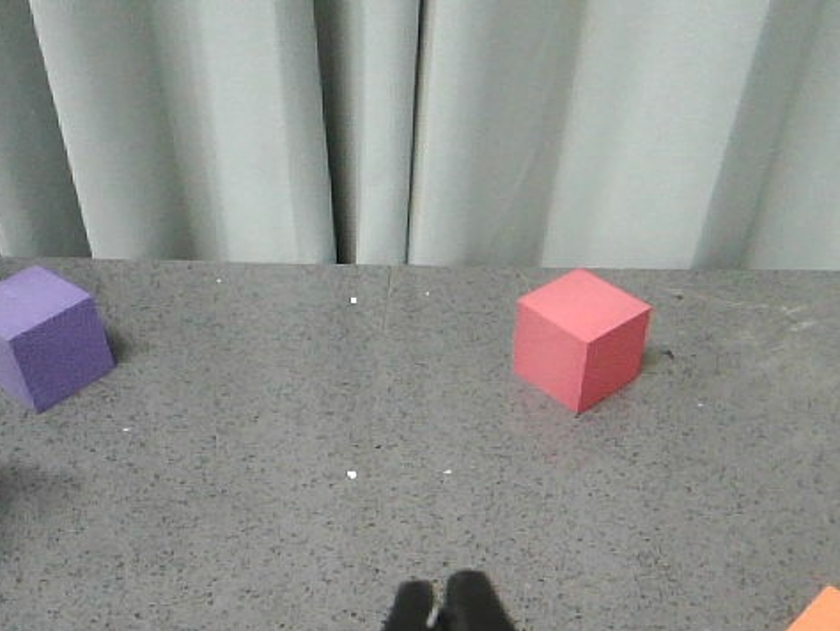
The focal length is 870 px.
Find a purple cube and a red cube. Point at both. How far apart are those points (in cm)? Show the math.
Purple cube: pixel (36, 327), depth ≈ 53.7 cm
Red cube: pixel (582, 328), depth ≈ 54.1 cm
Offset in the image plane ≈ 33.5 cm
Depth offset = 54.1 - 53.7 = 0.4 cm
Straight-line distance = √(offset in the image plane² + depth offset²) = √(33.5² + 0.4²) = 33.5 cm
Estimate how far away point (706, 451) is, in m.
0.546
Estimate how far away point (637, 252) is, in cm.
72.0
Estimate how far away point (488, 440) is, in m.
0.551
